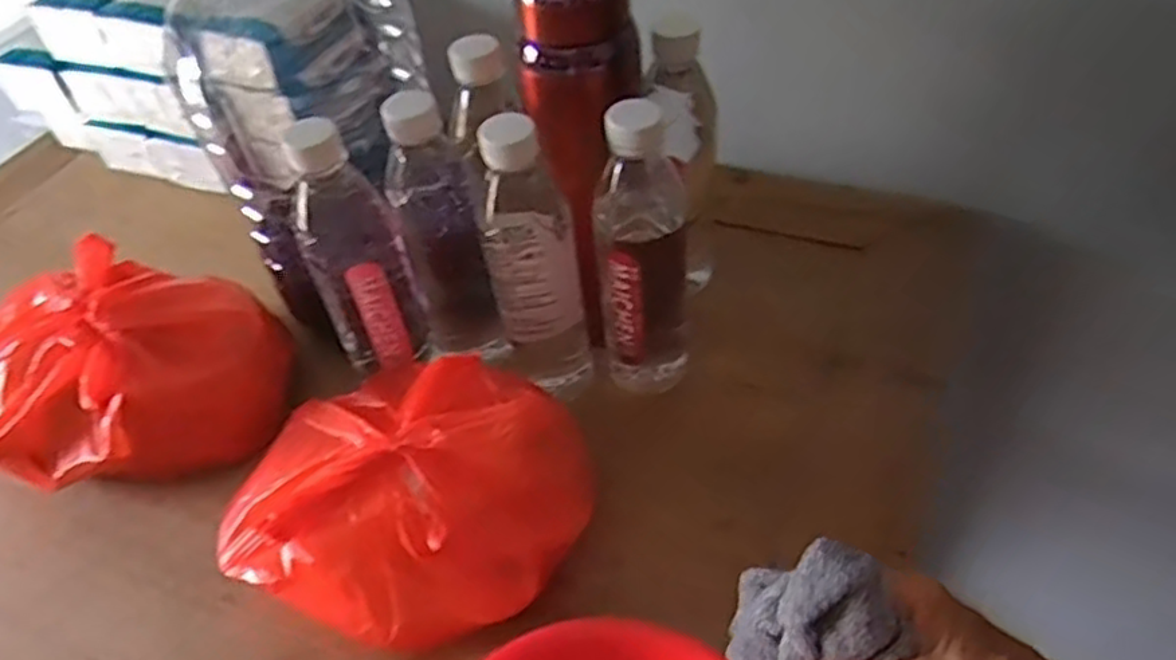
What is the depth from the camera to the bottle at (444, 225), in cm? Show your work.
Edge pixels: (402, 90), (481, 355)
Physical span parallel to the image plane ≈ 18.2 cm
Span in the image = sqrt((481 - 402)^2 + (355 - 90)^2) = 277 px
Focal length ≈ 820 px
Distance = focal length * physical span / span in the image = 820 * 18.2 / 277 = 53.9 cm
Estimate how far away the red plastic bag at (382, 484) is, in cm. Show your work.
Edge pixels: (225, 510), (592, 510)
Physical span parallel to the image plane ≈ 23.1 cm
Span in the image = 592 - 225 = 367 px
Distance = focal length * physical span / span in the image = 820 * 23.1 / 367 = 51.6 cm
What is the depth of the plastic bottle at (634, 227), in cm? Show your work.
Edge pixels: (638, 97), (642, 392)
Physical span parallel to the image plane ≈ 19.3 cm
Span in the image = sqrt((642 - 638)^2 + (392 - 97)^2) = 295 px
Distance = focal length * physical span / span in the image = 820 * 19.3 / 295 = 53.6 cm
